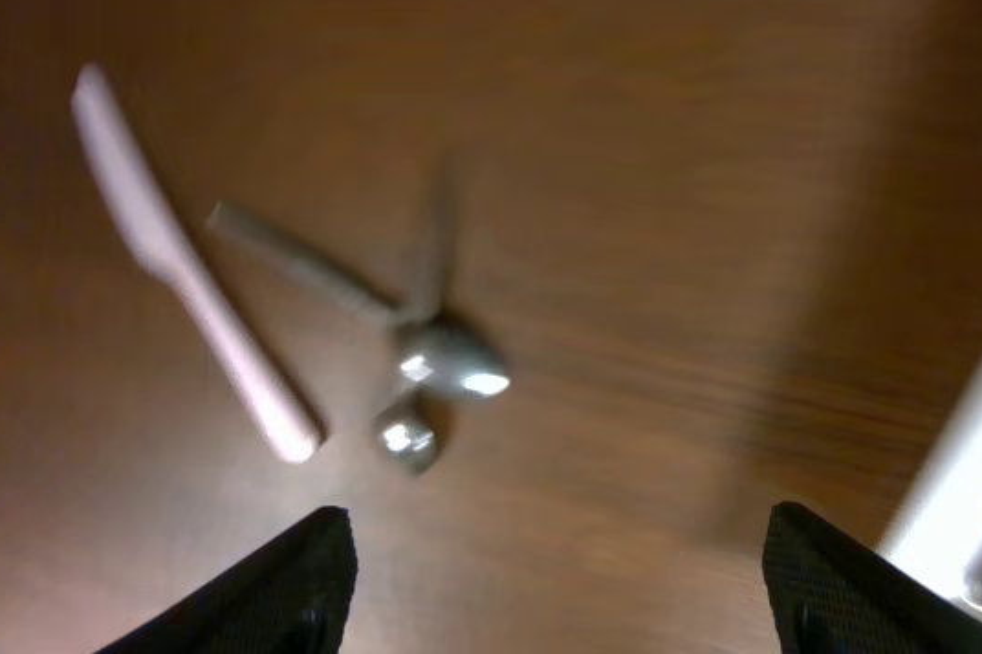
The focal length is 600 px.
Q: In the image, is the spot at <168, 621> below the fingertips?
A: Yes.
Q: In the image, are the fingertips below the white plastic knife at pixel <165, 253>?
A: Yes.
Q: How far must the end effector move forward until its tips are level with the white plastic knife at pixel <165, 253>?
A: Roughly 16.0 centimetres.
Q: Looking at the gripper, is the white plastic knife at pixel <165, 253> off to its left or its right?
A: Left.
